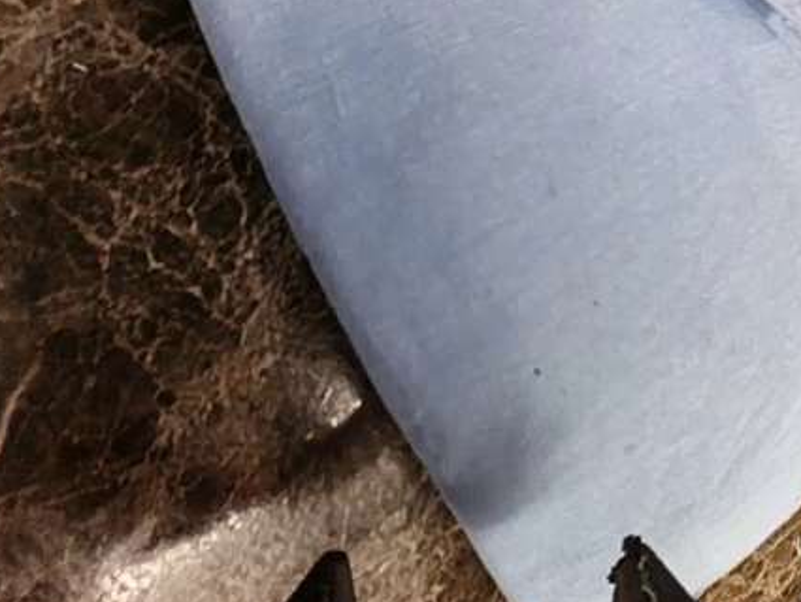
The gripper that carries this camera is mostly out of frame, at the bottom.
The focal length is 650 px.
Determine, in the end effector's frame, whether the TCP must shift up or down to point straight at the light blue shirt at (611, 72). Up.
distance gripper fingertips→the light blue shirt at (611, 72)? 3.3 inches.
